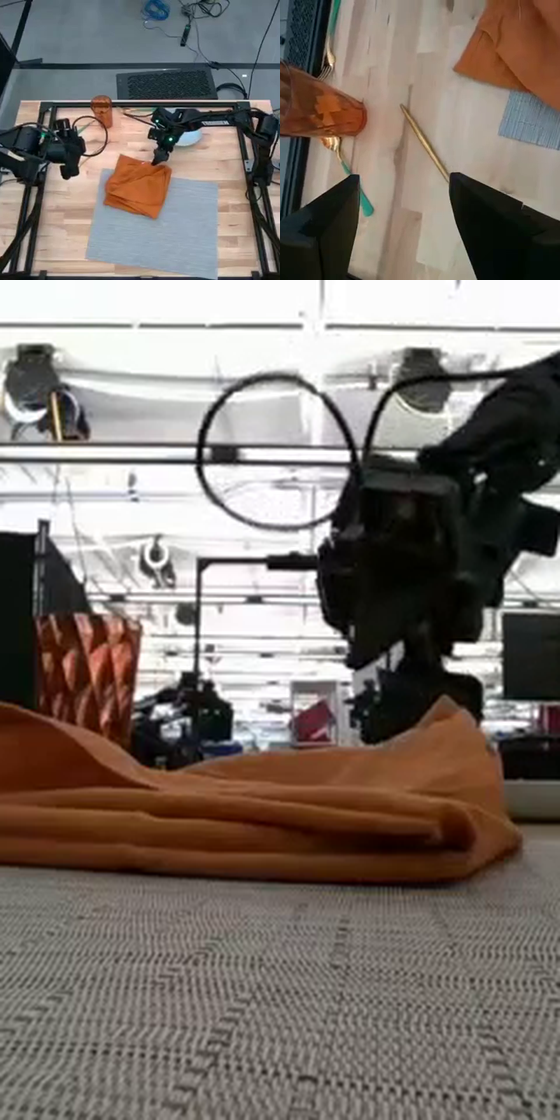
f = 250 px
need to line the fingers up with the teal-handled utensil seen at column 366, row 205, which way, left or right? Left.
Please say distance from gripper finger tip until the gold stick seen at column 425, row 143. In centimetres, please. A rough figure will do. 24 cm.
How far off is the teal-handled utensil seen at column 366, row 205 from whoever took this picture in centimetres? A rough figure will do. 38 cm.
